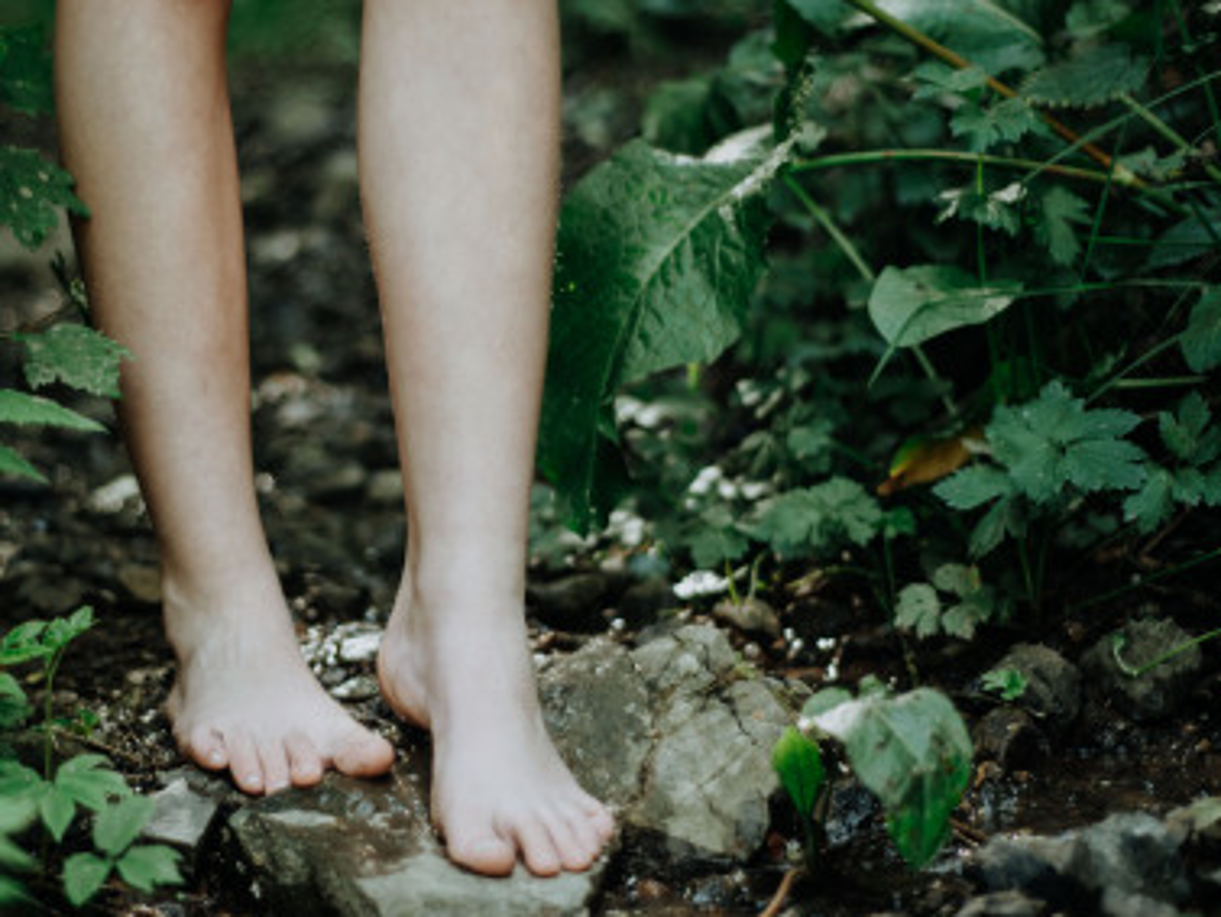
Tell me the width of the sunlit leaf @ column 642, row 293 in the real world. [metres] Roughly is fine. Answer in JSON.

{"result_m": 0.11}

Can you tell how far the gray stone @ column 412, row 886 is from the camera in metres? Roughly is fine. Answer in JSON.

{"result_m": 1.03}

